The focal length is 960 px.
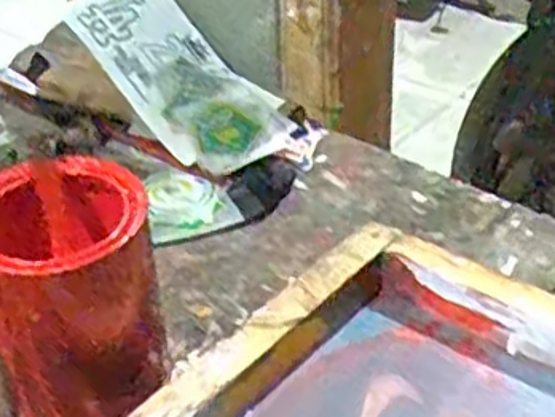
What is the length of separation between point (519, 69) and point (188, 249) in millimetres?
1126

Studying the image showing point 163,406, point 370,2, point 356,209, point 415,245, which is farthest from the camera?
point 370,2

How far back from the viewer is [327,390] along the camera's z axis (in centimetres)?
60.6

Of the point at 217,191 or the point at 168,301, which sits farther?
the point at 217,191

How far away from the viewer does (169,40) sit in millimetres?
893

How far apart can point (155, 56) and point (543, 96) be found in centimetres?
97.9

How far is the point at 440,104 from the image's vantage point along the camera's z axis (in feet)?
7.308

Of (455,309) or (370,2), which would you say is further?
(370,2)

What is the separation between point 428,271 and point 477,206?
0.490ft

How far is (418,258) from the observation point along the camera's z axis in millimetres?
660

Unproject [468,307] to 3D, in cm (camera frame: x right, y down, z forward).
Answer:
(12.2, 6.4, 62.4)

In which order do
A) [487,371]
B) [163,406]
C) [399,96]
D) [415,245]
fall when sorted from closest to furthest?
[163,406], [487,371], [415,245], [399,96]

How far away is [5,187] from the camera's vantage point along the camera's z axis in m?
0.578

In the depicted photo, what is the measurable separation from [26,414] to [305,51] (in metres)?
0.415

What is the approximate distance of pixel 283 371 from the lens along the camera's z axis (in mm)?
624

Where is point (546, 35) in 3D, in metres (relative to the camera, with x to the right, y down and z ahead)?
(0.461, -0.298, 1.671)

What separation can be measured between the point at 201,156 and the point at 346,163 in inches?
4.92

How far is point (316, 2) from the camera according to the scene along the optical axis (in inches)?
32.45

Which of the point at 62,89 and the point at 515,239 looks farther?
the point at 62,89

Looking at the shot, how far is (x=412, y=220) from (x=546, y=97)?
99.7cm

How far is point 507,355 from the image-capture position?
2.050 ft

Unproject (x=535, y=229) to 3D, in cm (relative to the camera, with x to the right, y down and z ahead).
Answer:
(19.7, 1.6, 74.4)

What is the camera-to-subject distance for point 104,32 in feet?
2.839
